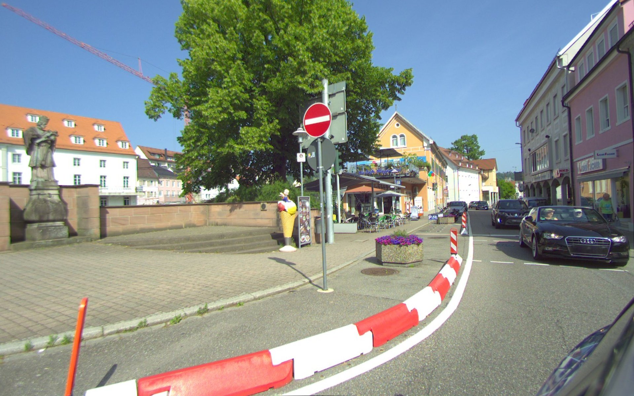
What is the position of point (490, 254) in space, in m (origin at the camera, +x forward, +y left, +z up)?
(8.89, -4.83, -1.59)

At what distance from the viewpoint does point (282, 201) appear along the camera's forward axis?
1050cm

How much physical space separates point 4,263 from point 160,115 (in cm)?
895

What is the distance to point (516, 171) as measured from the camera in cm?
3948

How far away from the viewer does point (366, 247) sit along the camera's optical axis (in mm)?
11031

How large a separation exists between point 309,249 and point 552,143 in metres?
25.5

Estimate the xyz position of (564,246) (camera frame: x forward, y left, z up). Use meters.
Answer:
(7.51, -5.76, -1.15)

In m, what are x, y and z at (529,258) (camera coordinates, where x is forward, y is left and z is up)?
(8.37, -5.52, -1.57)

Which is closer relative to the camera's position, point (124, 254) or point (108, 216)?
point (124, 254)

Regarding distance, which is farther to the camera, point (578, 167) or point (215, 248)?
point (578, 167)

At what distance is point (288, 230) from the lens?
10516 millimetres

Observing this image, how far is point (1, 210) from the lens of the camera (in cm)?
790

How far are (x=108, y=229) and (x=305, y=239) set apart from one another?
6.49m

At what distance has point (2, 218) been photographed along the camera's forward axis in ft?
25.9

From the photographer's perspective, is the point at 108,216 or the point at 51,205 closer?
the point at 51,205

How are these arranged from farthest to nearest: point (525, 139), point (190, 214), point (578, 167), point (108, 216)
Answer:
point (525, 139) → point (578, 167) → point (190, 214) → point (108, 216)

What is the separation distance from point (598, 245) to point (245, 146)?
1001 centimetres

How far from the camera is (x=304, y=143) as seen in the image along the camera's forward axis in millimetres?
13552

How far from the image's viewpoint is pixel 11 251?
7771 millimetres

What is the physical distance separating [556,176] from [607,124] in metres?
10.9

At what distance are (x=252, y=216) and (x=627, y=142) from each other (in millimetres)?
16630

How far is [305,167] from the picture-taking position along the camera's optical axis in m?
20.5

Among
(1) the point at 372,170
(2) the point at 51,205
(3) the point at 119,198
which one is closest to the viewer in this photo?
(2) the point at 51,205
